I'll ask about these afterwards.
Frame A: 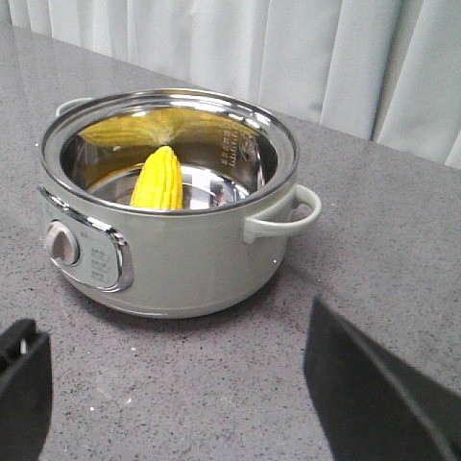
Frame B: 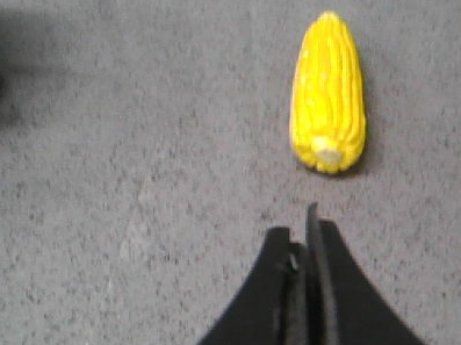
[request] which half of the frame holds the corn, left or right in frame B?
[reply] right
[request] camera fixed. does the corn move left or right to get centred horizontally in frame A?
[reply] right
